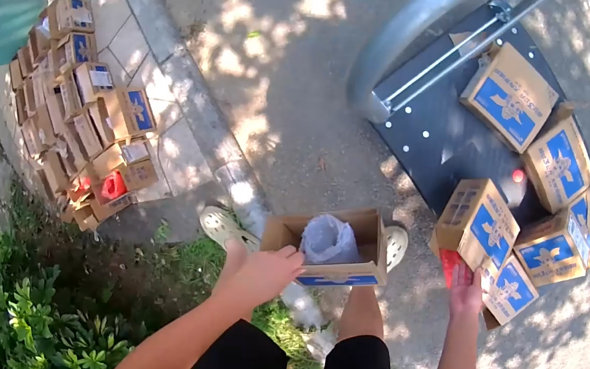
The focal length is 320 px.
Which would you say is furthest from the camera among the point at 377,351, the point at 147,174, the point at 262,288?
the point at 147,174

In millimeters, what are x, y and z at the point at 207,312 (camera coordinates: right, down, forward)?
(-136, 201, 453)

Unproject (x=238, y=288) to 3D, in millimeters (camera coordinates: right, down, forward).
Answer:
(-89, 168, 481)

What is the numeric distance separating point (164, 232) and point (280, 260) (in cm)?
97.1

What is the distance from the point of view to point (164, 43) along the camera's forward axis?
3.542 ft

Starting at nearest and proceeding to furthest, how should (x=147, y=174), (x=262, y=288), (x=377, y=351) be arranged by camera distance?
(x=262, y=288)
(x=377, y=351)
(x=147, y=174)

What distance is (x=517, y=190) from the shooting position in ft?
2.442

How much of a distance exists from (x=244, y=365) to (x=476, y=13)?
3.474ft

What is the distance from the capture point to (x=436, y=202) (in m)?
0.834

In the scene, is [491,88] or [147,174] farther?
[147,174]

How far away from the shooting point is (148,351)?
1.223ft

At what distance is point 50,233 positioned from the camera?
5.199 feet

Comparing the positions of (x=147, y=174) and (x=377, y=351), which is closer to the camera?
(x=377, y=351)

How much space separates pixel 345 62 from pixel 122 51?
933 mm

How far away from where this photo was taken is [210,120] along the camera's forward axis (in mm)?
1124

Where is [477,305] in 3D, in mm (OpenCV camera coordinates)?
(378, 228, 524)

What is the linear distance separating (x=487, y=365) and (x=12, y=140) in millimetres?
3153

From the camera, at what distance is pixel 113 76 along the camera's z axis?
3.861 ft

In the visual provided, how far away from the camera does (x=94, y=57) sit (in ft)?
3.803

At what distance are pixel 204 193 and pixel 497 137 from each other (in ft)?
3.422

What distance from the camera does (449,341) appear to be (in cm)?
48.8

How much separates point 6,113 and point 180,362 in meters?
2.308

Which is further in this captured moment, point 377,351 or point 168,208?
point 168,208
